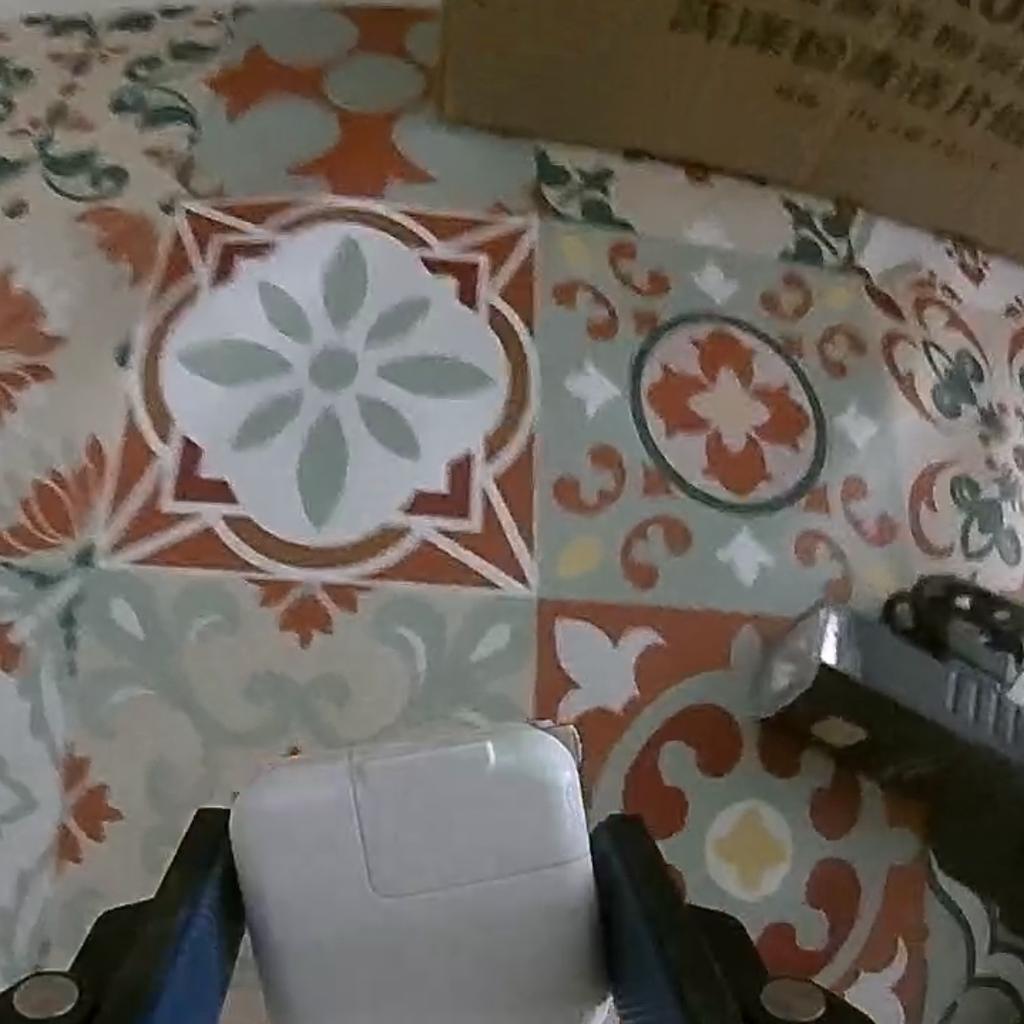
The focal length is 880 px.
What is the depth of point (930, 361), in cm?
20.2
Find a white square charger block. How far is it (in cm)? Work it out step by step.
Location: (423, 916)
Edges: (253, 936), (593, 881)
Span in the image = √((593 − 253)² + (936 − 881)²) = 344 px
Real span ≈ 4.1 cm
Depth = focal length × real span / span in the image = 880 × 4.1 / 344 = 10.5 cm
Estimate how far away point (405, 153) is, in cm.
20.9
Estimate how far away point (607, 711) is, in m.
0.17
